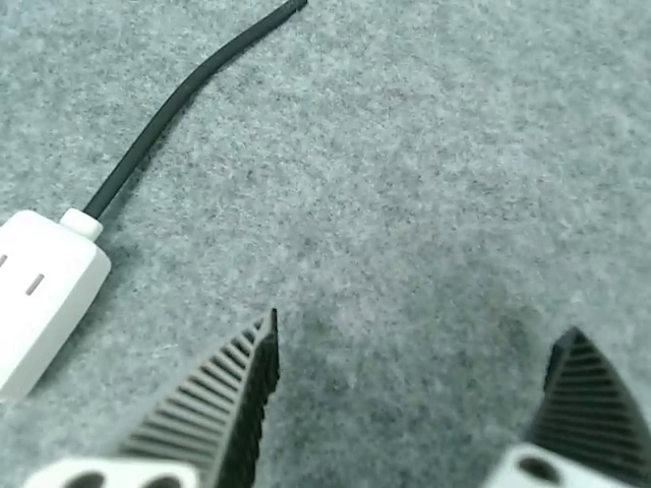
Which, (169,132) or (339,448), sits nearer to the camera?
(339,448)

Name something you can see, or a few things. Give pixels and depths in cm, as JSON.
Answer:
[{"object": "black lead", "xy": [173, 102], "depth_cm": 17.1}]

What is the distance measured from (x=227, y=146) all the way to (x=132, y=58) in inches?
2.06

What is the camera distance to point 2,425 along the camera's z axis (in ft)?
0.44

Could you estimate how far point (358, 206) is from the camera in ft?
0.57

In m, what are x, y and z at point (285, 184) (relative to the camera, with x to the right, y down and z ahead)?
(-0.014, -0.023, 0.171)

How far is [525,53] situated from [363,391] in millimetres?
167

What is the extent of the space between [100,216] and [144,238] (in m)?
0.02

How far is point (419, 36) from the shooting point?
0.20 metres

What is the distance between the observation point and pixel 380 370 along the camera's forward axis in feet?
0.51

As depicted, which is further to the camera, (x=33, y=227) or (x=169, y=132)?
(x=169, y=132)

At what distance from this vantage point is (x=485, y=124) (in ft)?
0.63

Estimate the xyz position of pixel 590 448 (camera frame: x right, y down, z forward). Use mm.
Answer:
(45, 35, 78)

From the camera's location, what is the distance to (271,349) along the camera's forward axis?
0.11 meters

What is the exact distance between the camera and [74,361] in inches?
5.59

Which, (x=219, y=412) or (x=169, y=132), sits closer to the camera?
(x=219, y=412)

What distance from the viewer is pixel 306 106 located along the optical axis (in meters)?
0.18

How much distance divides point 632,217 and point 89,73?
0.22 m
